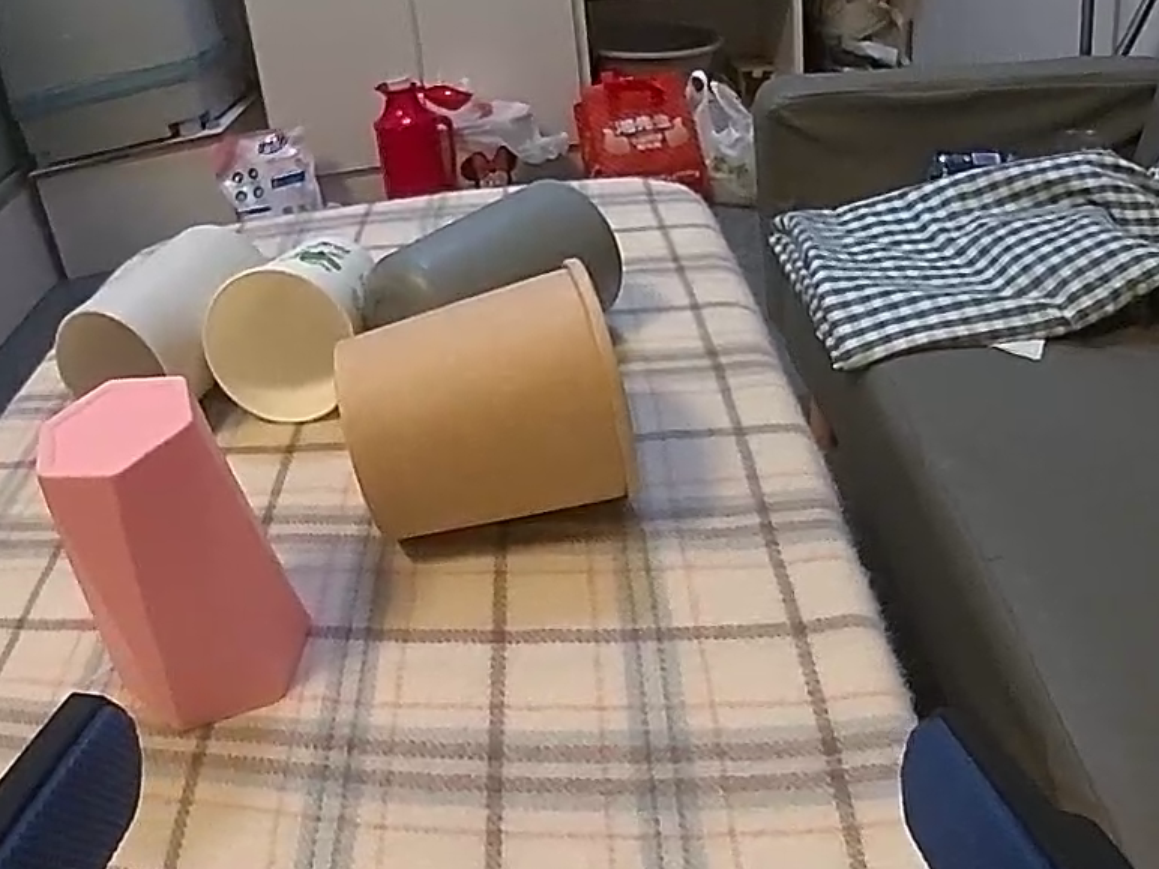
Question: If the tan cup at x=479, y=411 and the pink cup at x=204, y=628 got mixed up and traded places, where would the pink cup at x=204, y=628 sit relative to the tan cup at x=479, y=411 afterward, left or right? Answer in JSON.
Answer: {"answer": "right"}

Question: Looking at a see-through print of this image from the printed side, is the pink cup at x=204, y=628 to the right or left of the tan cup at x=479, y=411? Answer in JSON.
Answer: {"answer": "left"}

